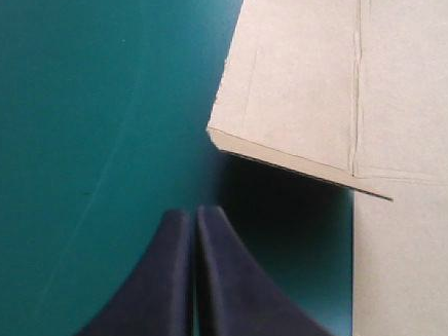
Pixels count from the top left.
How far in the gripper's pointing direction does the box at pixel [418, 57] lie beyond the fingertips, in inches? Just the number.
10.5
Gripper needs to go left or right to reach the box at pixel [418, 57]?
right
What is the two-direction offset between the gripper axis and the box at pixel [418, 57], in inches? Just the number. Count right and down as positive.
[6.7, 0.9]
